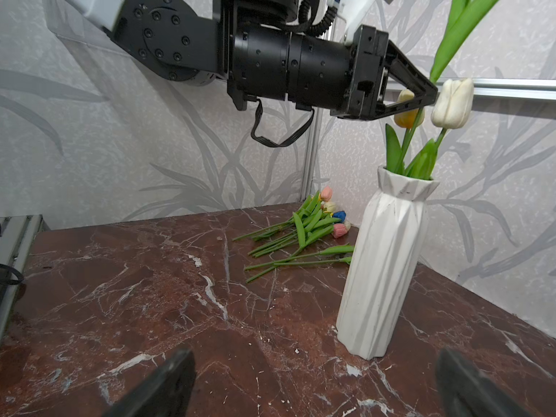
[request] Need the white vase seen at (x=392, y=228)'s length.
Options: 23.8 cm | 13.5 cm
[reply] 23.8 cm
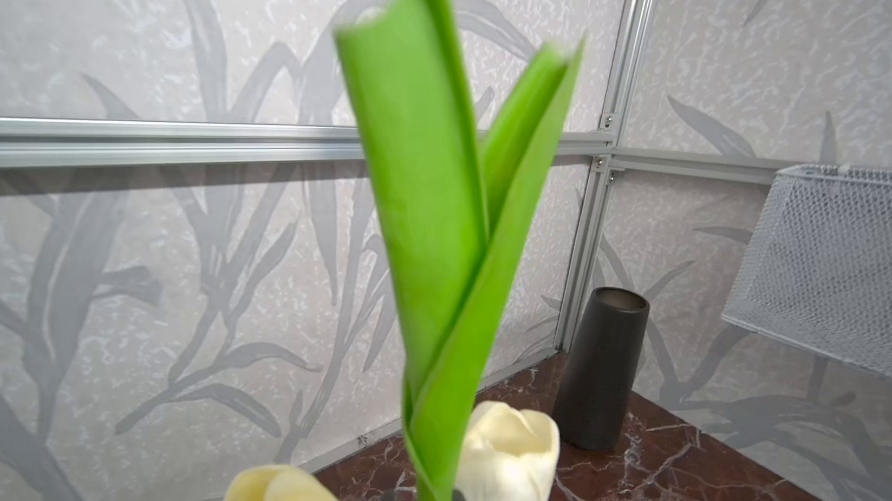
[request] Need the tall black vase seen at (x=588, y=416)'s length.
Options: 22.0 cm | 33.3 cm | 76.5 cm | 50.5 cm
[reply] 22.0 cm
